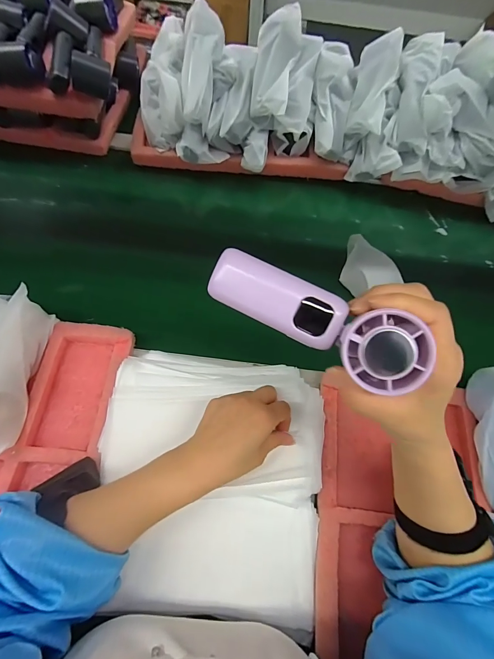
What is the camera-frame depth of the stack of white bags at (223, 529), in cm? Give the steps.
Edge pixels: (216, 359), (216, 617)
Actual span across the line of sight ≈ 30.0 cm
Span in the image = 617 - 359 = 258 px
Focal length ≈ 320 px
Distance from the camera = focal length · actual span / span in the image = 320 · 30.0 / 258 = 37.2 cm
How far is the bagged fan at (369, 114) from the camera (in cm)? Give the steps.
Edge pixels: (375, 40), (373, 182)
Actual span across the line of sight ≈ 25.2 cm
Span in the image = √((375 - 373)² + (182 - 40)²) = 142 px
Distance from the camera = focal length · actual span / span in the image = 320 · 25.2 / 142 = 56.8 cm
